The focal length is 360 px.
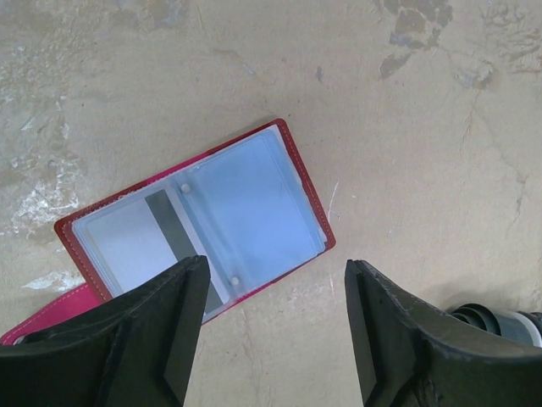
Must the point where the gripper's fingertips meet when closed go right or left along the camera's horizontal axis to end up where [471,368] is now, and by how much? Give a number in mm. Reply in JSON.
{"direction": "right", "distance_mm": 24}

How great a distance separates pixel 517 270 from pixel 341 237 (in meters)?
0.203

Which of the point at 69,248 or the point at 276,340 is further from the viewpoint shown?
the point at 276,340

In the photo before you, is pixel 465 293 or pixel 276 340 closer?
pixel 276 340

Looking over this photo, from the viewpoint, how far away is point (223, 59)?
246 millimetres

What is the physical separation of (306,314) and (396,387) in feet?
0.674

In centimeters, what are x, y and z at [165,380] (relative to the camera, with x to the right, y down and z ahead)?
(-2.9, 4.8, 10.0)

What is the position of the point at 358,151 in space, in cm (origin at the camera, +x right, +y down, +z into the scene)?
(6.9, -4.1, 28.0)

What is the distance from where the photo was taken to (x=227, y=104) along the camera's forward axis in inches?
9.79

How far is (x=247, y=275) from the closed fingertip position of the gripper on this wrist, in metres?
0.109

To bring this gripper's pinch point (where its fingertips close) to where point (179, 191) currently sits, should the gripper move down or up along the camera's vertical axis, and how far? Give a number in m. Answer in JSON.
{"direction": "up", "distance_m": 0.033}

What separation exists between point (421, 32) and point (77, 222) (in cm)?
29.0

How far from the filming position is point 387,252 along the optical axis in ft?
0.969

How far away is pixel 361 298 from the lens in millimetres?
117

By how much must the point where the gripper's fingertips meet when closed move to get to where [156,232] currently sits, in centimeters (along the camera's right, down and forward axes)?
(-7.3, -0.7, 8.3)

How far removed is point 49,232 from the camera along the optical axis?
0.735 feet

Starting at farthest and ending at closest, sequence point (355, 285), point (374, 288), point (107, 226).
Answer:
1. point (107, 226)
2. point (355, 285)
3. point (374, 288)

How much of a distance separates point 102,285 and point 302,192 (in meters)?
0.141

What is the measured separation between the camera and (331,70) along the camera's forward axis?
26.9cm

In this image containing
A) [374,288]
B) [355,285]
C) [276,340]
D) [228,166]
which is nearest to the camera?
[374,288]

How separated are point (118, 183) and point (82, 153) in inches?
1.05

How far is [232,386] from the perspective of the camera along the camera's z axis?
0.868ft

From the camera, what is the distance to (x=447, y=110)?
303 mm

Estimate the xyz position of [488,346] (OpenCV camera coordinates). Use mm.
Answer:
(39, 26, 62)

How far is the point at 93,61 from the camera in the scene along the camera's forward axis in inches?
8.81

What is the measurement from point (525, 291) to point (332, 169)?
0.251 m
